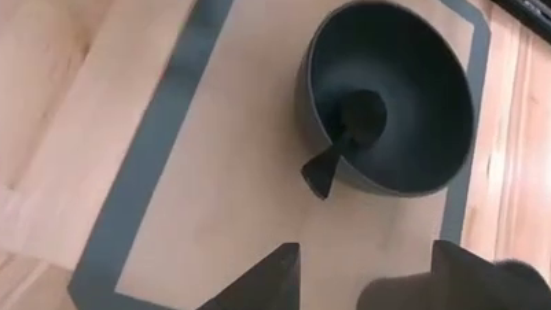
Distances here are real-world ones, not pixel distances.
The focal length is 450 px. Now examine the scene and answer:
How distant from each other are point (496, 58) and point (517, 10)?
7.7cm

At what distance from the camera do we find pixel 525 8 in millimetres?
505

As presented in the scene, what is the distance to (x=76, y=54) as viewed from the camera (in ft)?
1.028

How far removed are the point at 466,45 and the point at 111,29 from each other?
34.9cm

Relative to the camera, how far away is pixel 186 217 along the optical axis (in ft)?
1.024

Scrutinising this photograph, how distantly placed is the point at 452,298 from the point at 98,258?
0.815 feet

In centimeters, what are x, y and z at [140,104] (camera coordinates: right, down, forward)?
(-9.0, -3.4, 32.0)

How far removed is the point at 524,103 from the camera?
486 mm

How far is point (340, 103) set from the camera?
37.1 cm

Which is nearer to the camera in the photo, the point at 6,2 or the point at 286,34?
the point at 6,2

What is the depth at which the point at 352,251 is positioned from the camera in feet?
1.160

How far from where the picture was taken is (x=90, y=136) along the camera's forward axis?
0.303 metres

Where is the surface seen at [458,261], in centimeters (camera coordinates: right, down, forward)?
(3.8, 2.2, 8.7)

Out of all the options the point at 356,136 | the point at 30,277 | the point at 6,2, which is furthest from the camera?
the point at 356,136

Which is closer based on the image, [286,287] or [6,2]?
[286,287]

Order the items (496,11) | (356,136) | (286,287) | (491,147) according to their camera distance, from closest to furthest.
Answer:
(286,287) → (356,136) → (491,147) → (496,11)

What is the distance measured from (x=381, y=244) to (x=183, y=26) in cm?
23.2

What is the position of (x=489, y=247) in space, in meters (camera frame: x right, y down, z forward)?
(0.211, 0.091, 0.414)

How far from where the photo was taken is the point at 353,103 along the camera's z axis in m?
0.371

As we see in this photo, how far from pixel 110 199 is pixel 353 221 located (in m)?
0.182

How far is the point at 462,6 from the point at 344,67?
0.207 metres

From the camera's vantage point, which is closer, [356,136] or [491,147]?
[356,136]

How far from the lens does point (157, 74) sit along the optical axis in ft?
1.083
